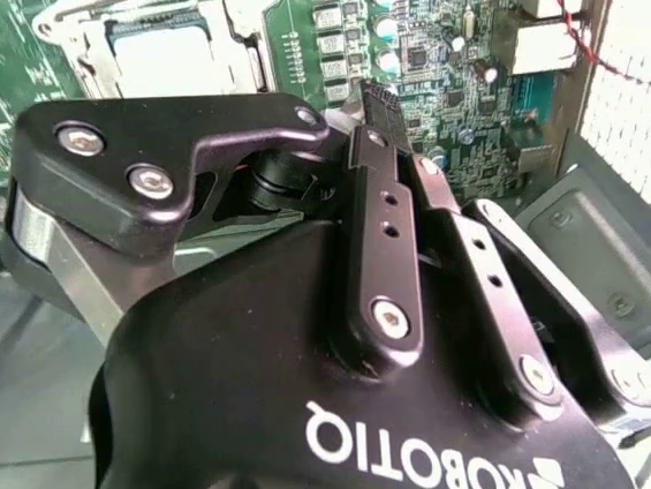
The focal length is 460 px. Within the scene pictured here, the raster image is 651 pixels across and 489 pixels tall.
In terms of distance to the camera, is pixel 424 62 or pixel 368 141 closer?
pixel 368 141

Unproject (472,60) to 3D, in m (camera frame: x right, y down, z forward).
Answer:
(0.065, -0.081, 0.202)

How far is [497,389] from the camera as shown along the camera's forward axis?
0.066 meters

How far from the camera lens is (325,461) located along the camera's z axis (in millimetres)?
50

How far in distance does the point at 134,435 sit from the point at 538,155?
0.206 m

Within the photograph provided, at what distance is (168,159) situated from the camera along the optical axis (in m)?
0.074

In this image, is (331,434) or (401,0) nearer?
(331,434)

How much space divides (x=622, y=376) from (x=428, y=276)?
39mm

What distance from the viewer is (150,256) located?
0.234ft

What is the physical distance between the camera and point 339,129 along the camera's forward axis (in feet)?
0.382

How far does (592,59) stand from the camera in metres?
0.168

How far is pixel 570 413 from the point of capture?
73 millimetres

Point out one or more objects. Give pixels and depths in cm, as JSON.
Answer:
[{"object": "cpu", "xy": [166, 52], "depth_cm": 18.6}]

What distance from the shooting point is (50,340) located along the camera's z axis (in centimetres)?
21.9

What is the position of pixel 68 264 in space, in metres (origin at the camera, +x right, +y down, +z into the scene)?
(-0.040, 0.003, 0.070)

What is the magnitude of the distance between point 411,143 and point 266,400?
0.634 feet

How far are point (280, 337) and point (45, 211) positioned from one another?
0.135 feet
